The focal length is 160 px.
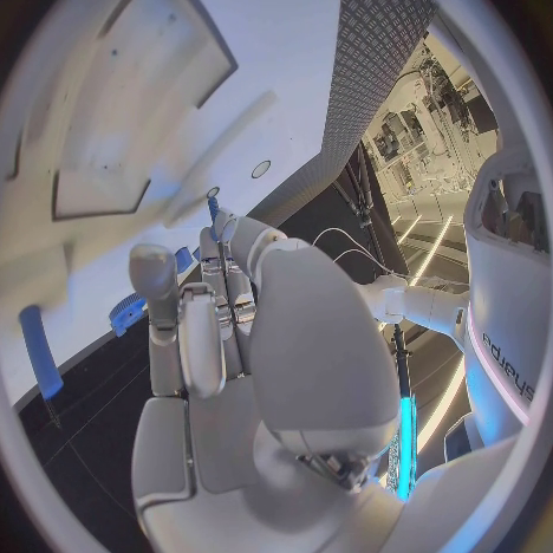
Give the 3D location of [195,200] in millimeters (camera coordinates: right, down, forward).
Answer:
(-65, -49, 113)

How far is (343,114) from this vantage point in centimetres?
14.1

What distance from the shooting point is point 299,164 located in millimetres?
209

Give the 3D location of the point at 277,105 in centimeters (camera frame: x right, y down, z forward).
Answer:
(0.1, -9.1, 8.3)

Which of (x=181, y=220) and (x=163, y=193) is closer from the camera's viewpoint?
(x=163, y=193)

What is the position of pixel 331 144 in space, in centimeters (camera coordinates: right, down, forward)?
(8.8, -16.7, 21.2)

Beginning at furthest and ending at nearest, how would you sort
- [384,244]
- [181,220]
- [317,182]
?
1. [384,244]
2. [317,182]
3. [181,220]

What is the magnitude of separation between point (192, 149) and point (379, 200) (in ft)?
5.042

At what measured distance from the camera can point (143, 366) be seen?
1.857 feet

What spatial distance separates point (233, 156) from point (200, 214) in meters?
0.060

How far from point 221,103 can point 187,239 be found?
0.130 m

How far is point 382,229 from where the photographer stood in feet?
3.959

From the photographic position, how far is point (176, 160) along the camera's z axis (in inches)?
2.52

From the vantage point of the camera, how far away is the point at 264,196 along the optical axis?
0.759 ft

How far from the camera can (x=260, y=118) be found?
85 mm

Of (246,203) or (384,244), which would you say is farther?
(384,244)

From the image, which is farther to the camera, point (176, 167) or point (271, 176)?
point (271, 176)

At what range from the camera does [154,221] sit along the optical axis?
0.311 feet

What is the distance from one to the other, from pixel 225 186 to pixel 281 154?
0.068 meters

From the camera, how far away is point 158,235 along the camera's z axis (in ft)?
0.373

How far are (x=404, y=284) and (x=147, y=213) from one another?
1.880 ft

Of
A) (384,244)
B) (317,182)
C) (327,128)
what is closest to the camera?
(327,128)
